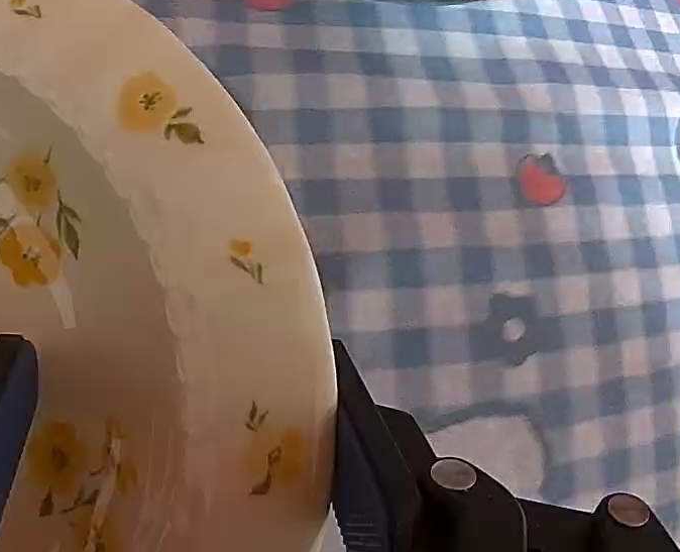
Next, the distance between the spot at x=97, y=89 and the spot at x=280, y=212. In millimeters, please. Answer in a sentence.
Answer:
From the spot at x=97, y=89 to the spot at x=280, y=212 it is 41 millimetres.
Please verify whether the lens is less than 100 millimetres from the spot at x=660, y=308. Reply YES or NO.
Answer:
NO
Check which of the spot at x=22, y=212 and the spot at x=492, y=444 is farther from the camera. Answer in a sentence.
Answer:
Comparing the spot at x=492, y=444 and the spot at x=22, y=212, the more distant object is the spot at x=492, y=444.
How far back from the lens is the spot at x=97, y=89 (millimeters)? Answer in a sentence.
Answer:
Seen from the camera, the spot at x=97, y=89 lies at a depth of 103 millimetres.
